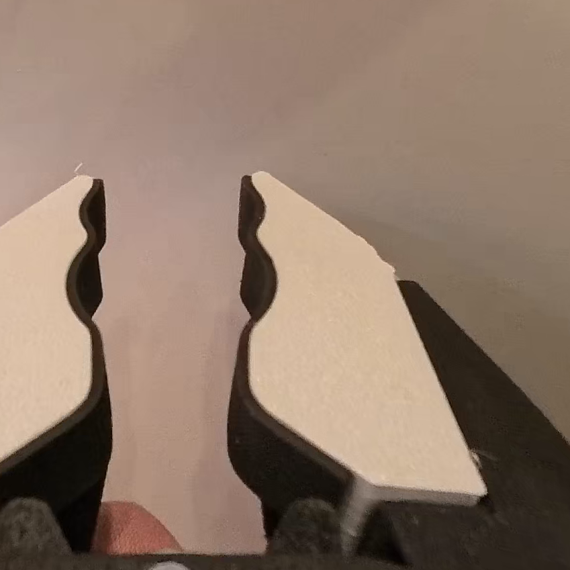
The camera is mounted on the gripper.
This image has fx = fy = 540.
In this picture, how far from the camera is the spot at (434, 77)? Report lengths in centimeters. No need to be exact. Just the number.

16

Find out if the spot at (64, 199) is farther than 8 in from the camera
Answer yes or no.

no

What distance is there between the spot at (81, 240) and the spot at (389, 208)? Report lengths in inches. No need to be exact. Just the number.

4

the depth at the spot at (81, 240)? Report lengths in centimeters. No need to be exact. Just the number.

10

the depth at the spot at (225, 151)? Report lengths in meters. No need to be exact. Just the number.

0.18

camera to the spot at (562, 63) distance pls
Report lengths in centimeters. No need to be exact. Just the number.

16

